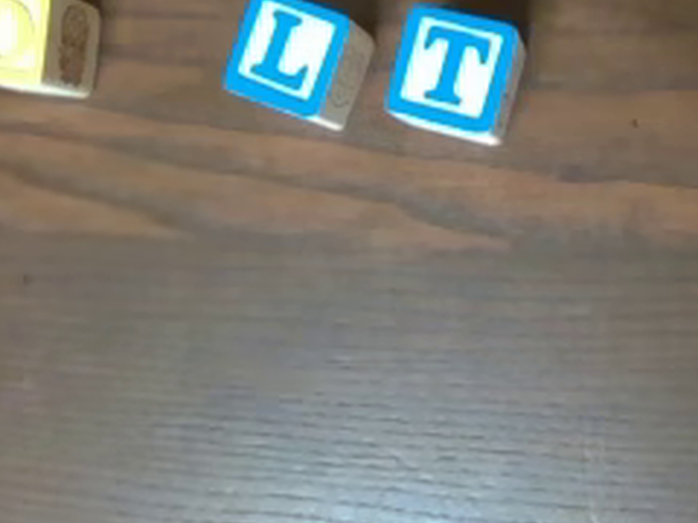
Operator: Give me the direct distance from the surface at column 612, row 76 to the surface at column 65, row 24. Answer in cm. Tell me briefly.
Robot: Roughly 16.4 cm.
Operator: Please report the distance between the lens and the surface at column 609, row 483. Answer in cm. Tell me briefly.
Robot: Approximately 27.1 cm.
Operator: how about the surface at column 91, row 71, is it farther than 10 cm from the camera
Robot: yes
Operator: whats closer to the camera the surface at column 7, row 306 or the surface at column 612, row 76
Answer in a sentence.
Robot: That's the surface at column 612, row 76.
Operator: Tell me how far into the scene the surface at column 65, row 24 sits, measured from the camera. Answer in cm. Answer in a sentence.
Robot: That's 29.1 cm.
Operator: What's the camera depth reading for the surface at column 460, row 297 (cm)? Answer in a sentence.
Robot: It's about 28.2 cm away.
